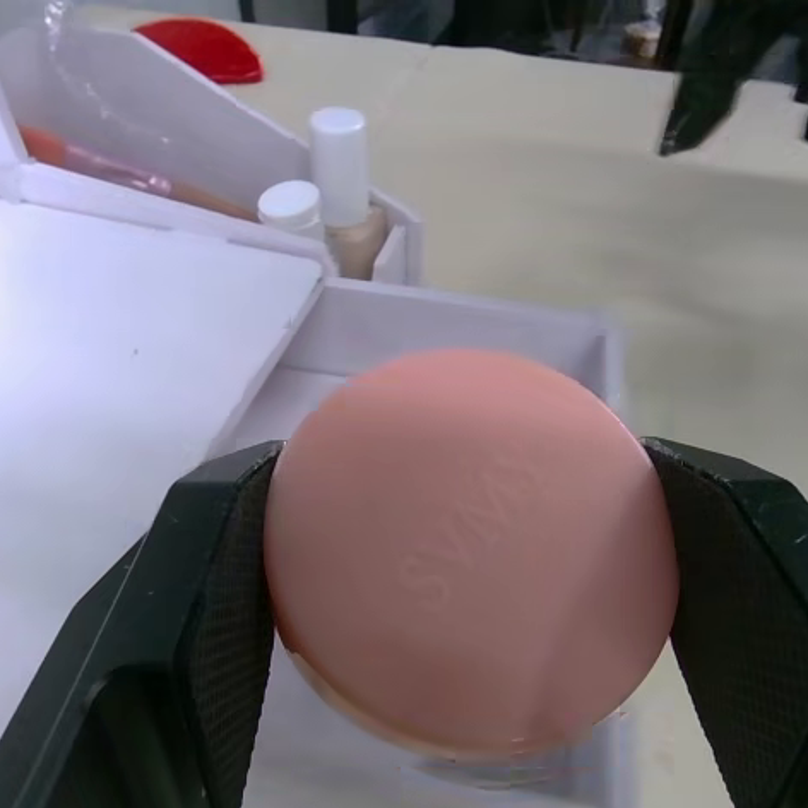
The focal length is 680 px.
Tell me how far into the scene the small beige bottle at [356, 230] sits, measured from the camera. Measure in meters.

about 0.301 meters

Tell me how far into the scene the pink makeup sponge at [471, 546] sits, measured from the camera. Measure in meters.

about 0.079 meters

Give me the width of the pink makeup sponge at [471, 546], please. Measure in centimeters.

about 4.9 centimeters

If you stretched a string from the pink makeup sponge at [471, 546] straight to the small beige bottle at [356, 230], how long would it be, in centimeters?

about 24.3 centimeters

